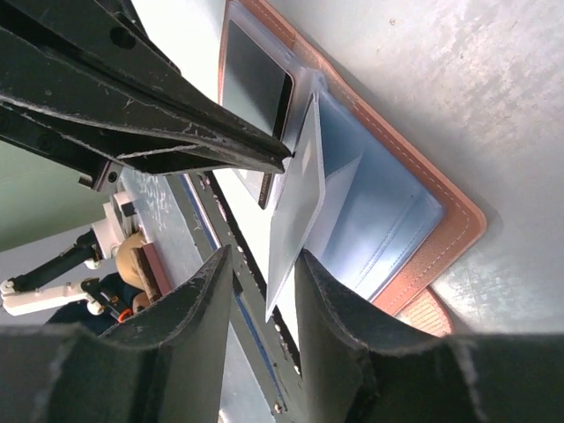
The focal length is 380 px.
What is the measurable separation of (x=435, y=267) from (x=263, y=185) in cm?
10.3

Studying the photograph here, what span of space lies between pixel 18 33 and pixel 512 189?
0.16 metres

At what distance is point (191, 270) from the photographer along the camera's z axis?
0.49 meters

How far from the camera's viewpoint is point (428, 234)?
0.406ft

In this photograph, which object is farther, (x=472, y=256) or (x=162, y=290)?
(x=162, y=290)

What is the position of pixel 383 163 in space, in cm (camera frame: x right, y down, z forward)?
(3.4, -1.6, 12.8)

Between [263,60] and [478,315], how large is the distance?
12.9 centimetres

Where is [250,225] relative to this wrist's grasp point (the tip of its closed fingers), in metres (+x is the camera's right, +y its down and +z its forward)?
(-0.015, -0.007, 0.118)

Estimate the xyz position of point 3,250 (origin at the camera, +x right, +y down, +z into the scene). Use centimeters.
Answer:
(-139.6, 19.7, 183.5)

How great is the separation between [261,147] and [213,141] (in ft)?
0.07

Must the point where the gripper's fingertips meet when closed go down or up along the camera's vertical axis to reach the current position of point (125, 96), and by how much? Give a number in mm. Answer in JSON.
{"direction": "up", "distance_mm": 60}

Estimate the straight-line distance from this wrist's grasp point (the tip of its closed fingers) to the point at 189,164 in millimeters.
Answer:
68

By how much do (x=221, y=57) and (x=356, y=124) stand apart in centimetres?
10.2

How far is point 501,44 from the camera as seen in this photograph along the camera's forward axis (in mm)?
92

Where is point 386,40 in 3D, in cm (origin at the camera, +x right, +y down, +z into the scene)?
(3.2, -5.3, 11.9)

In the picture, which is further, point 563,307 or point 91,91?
point 91,91

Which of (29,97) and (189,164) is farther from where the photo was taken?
(189,164)

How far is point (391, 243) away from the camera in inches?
5.43

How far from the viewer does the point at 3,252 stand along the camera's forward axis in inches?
71.50

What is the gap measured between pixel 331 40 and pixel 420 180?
62 mm

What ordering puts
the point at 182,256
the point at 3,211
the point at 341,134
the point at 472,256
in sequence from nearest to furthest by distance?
the point at 472,256 → the point at 341,134 → the point at 182,256 → the point at 3,211

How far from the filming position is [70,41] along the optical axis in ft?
0.42

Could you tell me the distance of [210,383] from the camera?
0.262 feet

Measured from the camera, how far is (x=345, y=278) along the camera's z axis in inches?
6.57

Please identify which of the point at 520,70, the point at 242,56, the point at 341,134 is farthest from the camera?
the point at 242,56

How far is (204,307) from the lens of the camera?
0.09 meters

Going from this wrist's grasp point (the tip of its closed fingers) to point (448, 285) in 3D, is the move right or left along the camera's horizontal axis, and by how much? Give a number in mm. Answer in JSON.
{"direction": "right", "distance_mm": 64}
